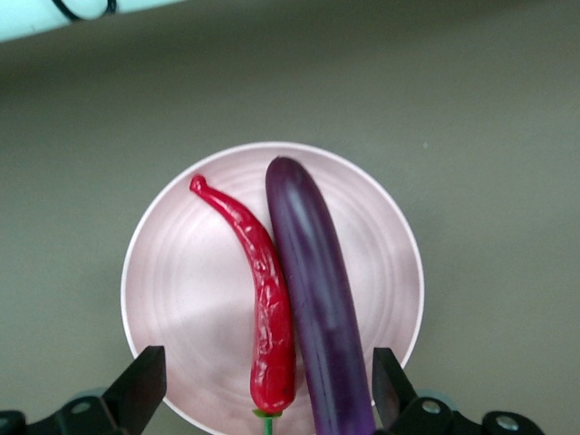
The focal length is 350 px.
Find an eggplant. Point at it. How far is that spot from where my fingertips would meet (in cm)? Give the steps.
Where the fingertips would meet: pixel (270, 354), depth ≈ 16.4 cm
Eggplant: pixel (304, 233), depth ≈ 20.4 cm
Ahead = object depth - fingertip depth = 20.4 - 16.4 = 4.0 cm
Right of the fingertips ≈ 1.7 cm
Down from the fingertips ≈ -5.5 cm
Straight-line distance = √(ahead² + right² + down²) = √(4.0² + 1.7² + (-5.5)²) = 7.0 cm
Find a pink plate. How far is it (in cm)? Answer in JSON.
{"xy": [186, 283], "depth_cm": 24.2}
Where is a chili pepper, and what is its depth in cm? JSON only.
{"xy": [273, 387], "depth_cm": 21.9}
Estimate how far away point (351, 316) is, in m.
0.209
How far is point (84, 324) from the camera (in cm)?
24.3
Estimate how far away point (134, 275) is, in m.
0.227
